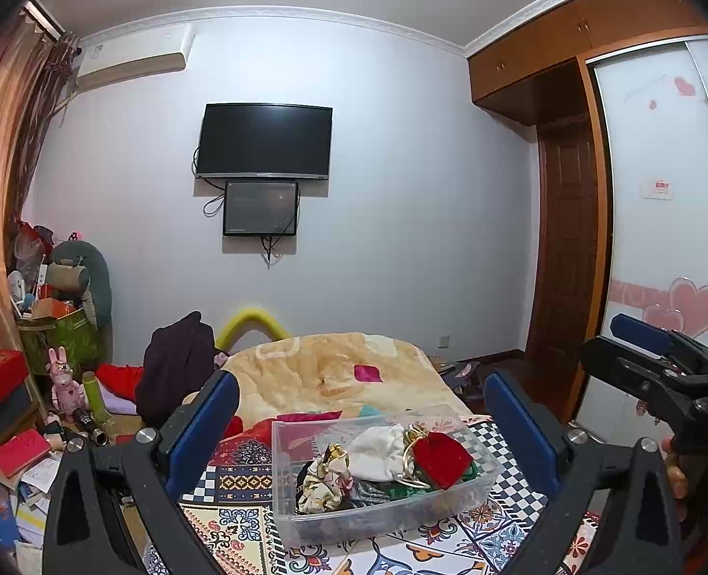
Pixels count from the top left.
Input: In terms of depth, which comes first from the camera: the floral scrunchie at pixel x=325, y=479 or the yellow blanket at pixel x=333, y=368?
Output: The floral scrunchie
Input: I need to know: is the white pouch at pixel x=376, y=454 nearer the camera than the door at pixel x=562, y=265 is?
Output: Yes
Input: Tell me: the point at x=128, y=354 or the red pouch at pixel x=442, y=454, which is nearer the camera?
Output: The red pouch at pixel x=442, y=454
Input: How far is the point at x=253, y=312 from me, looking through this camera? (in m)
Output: 1.59 m
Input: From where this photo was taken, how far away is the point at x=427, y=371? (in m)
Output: 0.96 m
